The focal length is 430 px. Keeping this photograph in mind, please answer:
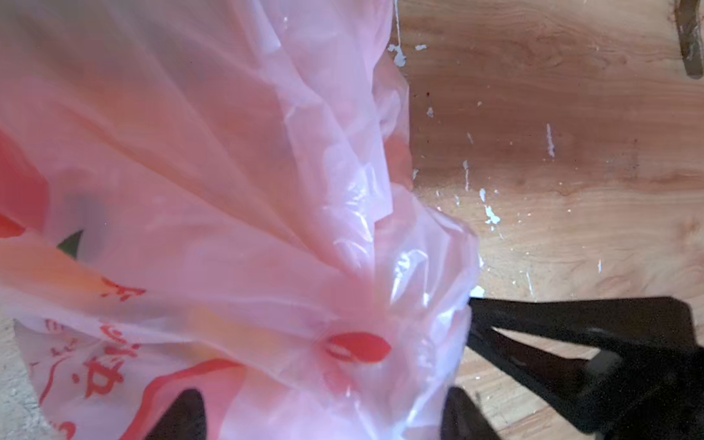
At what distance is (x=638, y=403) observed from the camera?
17.3 cm

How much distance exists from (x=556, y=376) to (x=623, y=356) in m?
0.034

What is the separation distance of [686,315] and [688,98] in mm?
476

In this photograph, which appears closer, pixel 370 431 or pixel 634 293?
pixel 370 431

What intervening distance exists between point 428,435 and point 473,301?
0.050m

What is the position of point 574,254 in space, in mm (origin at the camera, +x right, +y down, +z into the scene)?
(204, 27, 424)

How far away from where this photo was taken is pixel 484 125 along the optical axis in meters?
0.339

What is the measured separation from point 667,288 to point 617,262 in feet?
0.368

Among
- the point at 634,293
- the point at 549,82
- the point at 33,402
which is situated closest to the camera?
the point at 33,402

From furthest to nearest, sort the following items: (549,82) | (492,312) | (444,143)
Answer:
(549,82) → (444,143) → (492,312)

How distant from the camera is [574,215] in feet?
1.365

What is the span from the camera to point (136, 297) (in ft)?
0.371

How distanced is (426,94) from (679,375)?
20.4 centimetres

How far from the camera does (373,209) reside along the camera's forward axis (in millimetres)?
131

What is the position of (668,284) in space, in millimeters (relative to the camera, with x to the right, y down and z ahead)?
(355, 64, 529)

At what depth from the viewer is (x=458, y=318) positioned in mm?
150

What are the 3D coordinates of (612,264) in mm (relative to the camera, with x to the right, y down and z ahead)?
(257, 38, 461)

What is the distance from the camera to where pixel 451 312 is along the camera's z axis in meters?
0.147

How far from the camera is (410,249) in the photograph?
5.48 inches

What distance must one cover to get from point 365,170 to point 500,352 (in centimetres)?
9.8

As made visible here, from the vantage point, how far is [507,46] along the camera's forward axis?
1.123 ft

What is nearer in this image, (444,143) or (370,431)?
(370,431)
